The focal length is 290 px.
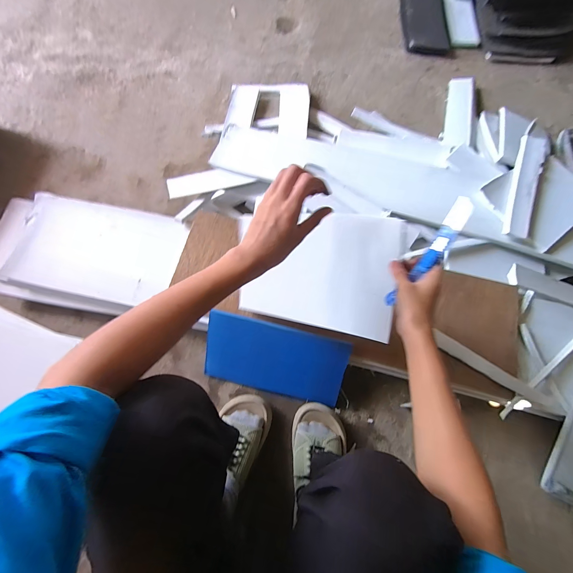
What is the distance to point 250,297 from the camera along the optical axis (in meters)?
0.573

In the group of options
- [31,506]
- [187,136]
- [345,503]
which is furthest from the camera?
[187,136]

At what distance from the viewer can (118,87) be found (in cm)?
93.2

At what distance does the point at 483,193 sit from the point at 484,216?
0.059 metres

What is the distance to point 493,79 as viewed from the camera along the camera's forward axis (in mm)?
902

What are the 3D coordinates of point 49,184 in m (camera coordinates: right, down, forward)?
(-0.672, -0.291, 0.828)

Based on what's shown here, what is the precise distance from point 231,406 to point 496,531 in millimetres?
440

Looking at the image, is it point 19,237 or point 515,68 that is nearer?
point 19,237

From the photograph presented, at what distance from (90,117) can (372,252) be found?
982 mm

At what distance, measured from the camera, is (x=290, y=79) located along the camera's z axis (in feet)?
3.023

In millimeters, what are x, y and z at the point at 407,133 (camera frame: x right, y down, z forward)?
(328, -414, 789)

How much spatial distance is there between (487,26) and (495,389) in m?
1.098

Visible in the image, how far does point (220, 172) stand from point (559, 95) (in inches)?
40.75

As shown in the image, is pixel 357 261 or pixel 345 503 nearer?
pixel 345 503

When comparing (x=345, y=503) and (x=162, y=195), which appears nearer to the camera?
(x=345, y=503)

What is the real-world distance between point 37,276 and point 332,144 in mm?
777

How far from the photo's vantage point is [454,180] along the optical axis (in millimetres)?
705

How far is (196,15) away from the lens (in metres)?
1.048

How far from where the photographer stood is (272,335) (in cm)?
60.5

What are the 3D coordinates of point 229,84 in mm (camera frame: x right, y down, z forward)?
(-180, -643, 929)

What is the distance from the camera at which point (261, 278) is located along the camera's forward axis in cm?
55.9

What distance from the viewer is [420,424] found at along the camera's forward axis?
0.335 meters

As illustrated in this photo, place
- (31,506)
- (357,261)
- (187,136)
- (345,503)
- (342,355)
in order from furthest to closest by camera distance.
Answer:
(187,136)
(342,355)
(357,261)
(345,503)
(31,506)
